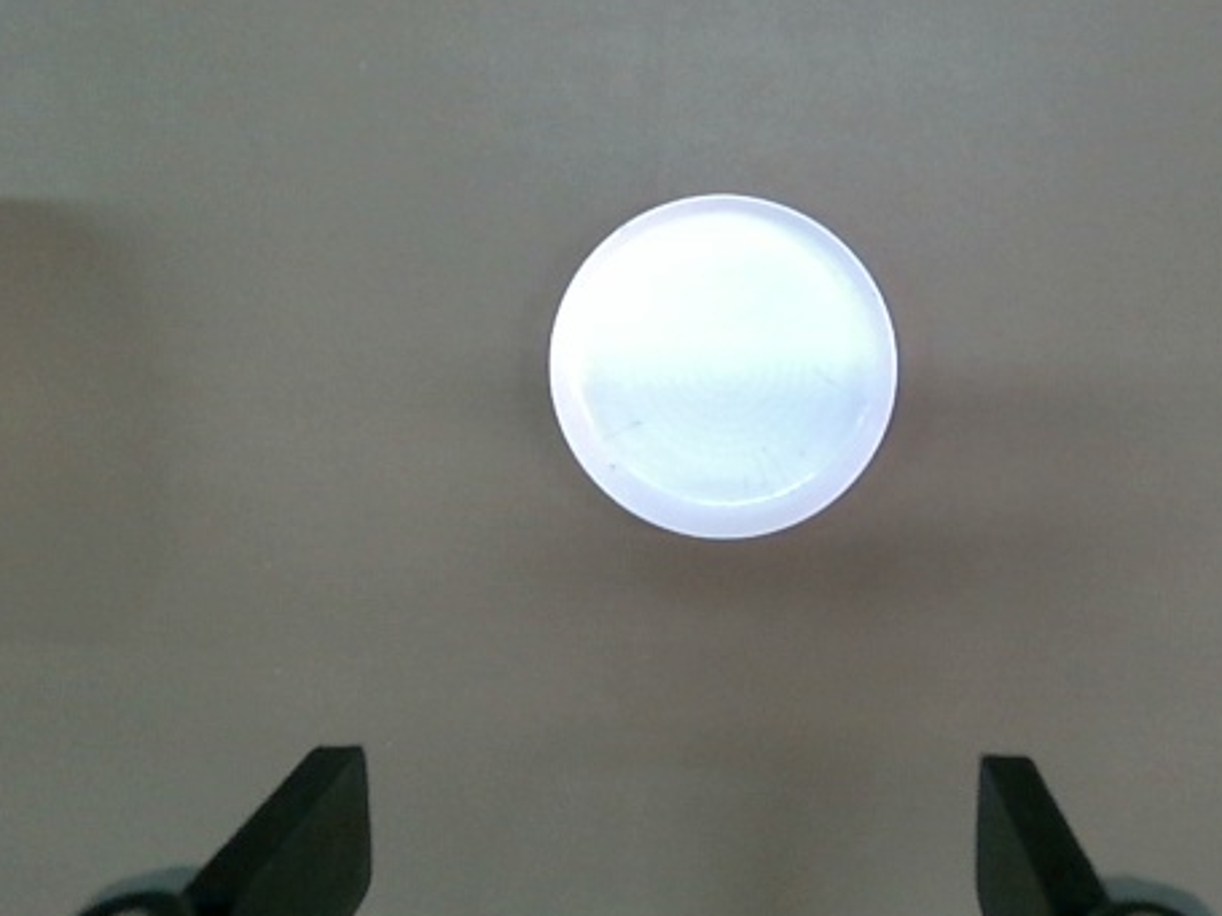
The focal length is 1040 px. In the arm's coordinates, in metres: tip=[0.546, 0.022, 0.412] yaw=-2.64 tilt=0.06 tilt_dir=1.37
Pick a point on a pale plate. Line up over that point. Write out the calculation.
Pale plate: pixel (723, 369)
Going straight down, the gripper lands at: (750, 392)
Gap right in the picture ≈ -0.014 m
Gap up in the picture ≈ 0.012 m
Picture right, in the arm's axes = (cos(yaw), sin(yaw)) = (cos(-2.64), sin(-2.64)) = (-0.877, -0.481)
Picture up, in the arm's axes = (-sin(yaw), cos(yaw)) = (0.481, -0.877)
Move = gap right × picture right + gap up × picture up = -0.014 × (-0.877, -0.481) + 0.012 × (0.481, -0.877) = (0.018, -0.004) m
Target = tip + move = (0.546, 0.022) + (0.018, -0.004) = (0.564, 0.018) m
Length of the move = √(0.018² + (-0.004)²) = 0.018 m
Lined up before the move (within 0.02 m)? 0.018 < 0.02, so yes
